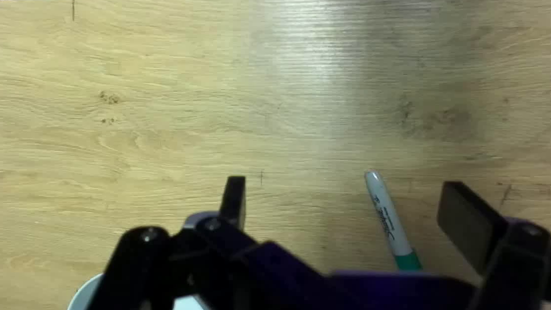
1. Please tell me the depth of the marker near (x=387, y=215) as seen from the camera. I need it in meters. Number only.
0.358
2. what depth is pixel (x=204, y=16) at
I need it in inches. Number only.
15.5
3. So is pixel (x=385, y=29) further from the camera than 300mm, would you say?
yes
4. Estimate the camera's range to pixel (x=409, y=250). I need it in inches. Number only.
14.0
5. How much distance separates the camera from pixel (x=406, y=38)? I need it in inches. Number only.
14.0
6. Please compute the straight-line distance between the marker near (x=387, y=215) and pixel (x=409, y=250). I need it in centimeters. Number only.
4.0
